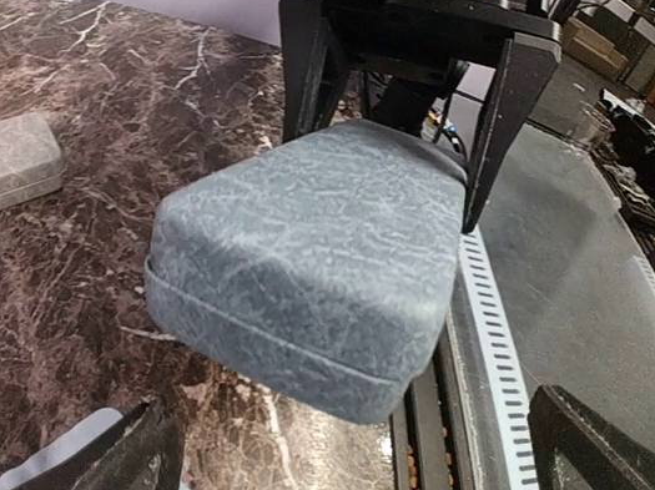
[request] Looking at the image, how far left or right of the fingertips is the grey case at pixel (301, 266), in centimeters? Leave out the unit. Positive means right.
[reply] -1.1
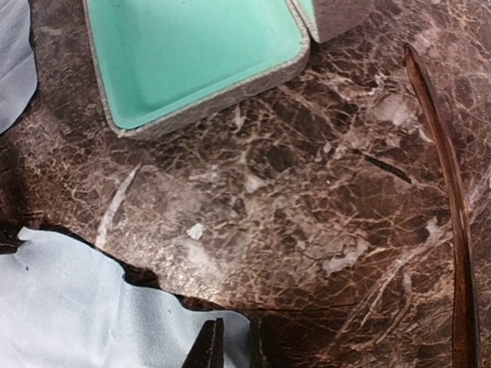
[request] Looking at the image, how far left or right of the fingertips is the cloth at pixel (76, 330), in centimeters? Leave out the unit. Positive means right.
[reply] -6.7
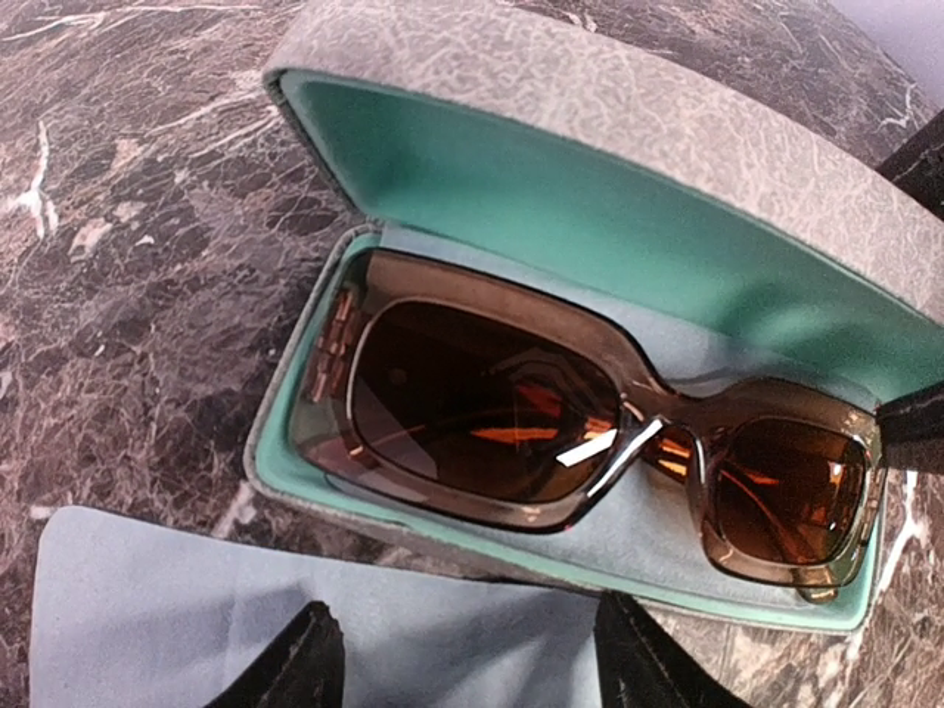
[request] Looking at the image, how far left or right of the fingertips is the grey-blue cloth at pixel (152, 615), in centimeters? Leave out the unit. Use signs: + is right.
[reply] -7.2
